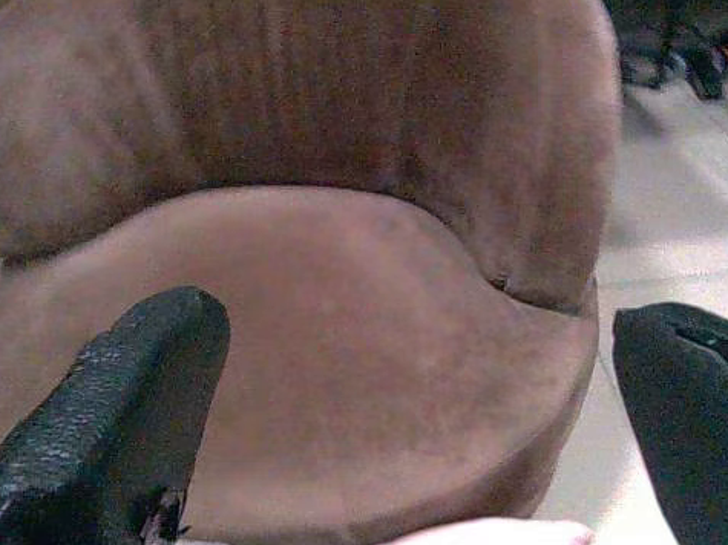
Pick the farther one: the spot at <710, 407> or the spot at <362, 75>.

the spot at <362, 75>

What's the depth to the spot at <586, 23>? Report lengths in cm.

59.3 cm

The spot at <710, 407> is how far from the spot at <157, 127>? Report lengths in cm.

87.2 cm

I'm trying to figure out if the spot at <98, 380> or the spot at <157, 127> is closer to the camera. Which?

the spot at <98, 380>

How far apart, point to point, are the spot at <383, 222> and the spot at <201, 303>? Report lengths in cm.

71.0 cm

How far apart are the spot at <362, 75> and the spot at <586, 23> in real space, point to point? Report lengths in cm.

28.4 cm

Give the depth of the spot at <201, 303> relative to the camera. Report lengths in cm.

9.5 cm

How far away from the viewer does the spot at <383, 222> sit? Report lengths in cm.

80.0 cm

